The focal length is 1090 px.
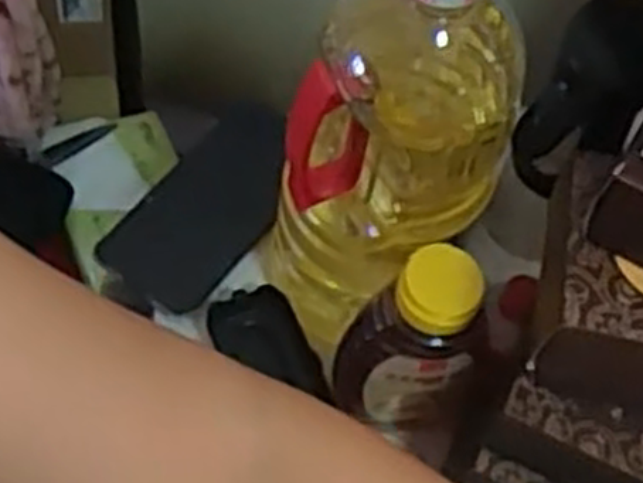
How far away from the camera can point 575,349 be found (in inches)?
17.68

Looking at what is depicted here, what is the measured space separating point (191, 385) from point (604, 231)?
18.1 cm

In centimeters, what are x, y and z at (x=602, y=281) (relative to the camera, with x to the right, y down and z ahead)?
(11.1, 1.6, 44.8)

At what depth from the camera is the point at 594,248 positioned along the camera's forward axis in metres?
0.457

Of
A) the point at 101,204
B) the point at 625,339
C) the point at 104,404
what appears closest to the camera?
the point at 104,404

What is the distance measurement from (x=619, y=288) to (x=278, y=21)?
0.505 m

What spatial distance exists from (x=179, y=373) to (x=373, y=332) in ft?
0.648

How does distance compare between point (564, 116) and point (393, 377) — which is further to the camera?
point (393, 377)

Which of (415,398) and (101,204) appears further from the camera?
(101,204)

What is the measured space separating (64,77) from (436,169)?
371 millimetres

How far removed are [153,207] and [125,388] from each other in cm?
33.3

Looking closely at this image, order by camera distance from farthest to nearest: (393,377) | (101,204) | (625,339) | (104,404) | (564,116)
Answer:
(101,204)
(393,377)
(564,116)
(625,339)
(104,404)

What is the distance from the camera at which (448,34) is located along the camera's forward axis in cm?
50.6

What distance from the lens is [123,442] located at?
363 millimetres

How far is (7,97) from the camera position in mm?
744

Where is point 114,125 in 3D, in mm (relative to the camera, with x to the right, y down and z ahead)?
(-157, -88, 818)

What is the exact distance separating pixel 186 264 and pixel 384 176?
0.567ft

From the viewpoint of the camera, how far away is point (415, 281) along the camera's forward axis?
532mm

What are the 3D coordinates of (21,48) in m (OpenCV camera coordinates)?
(-0.203, -0.131, 0.723)

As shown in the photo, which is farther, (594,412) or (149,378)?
(594,412)

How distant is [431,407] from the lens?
2.074ft

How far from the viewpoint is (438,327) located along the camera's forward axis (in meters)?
0.535

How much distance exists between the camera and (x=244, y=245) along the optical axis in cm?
66.7
